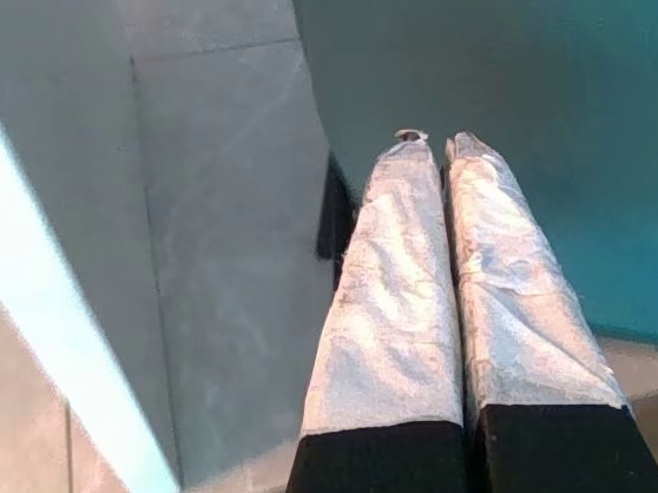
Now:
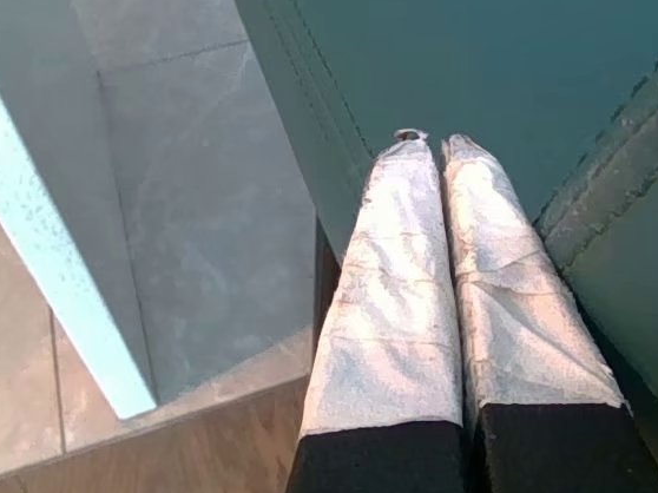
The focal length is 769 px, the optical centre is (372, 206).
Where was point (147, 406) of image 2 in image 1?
[169, 490]
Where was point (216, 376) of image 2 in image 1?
[249, 460]
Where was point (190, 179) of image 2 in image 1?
[230, 207]
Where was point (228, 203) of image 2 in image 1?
[271, 241]
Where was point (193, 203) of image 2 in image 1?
[232, 237]
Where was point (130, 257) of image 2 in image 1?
[158, 300]
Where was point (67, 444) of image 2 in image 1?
out of view
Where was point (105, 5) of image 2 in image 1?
out of view
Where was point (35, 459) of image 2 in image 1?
out of view
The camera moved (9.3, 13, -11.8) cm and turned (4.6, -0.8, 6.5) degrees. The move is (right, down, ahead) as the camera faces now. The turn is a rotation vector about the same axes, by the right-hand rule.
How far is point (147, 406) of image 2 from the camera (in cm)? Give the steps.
Match in image 1: (169, 490)
Lens distortion: small
With the camera's turn undone = (169, 490) rotated by (-4.6, 0.8, -6.5) degrees = (212, 583)
Parallax in y = 583 - 406 = 177 px
Pixels from centre = 583 - 206 = 377 px
Depth = (focal length · move down - pixels from centre · move ahead) / parallax = (769 · 13 - 377 · (-11.8)) / 177 = (9997 - (-4448.6)) / 177 = 14445.6 / 177 = 81.6 cm
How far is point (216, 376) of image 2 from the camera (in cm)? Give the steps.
Match in image 1: (249, 460)
Lens distortion: small
With the camera's turn undone = (249, 460) rotated by (-4.6, 0.8, -6.5) degrees = (290, 542)
Parallax in y = 542 - 376 = 166 px
Pixels from centre = 542 - 206 = 336 px
Depth = (focal length · move down - pixels from centre · move ahead) / parallax = (769 · 13 - 336 · (-11.8)) / 166 = (9997 - (-3964.8)) / 166 = 13961.8 / 166 = 84.1 cm
